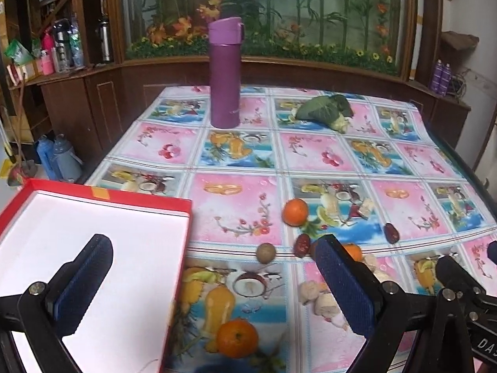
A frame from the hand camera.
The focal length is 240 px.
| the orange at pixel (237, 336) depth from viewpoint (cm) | 15.5 |
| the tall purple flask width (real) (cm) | 5.9 |
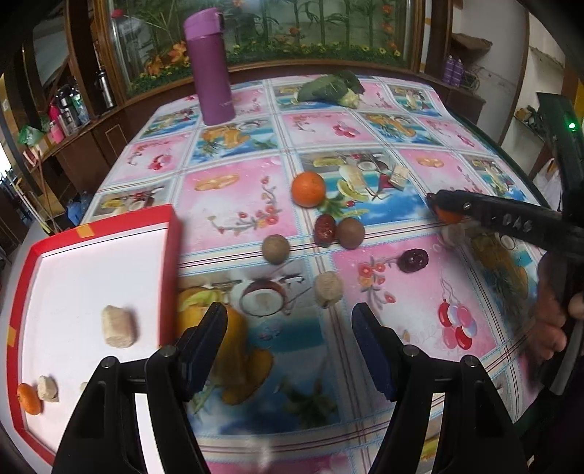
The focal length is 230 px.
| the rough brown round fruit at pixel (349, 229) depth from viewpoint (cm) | 16.8 |
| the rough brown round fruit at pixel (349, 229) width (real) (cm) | 2.3 |
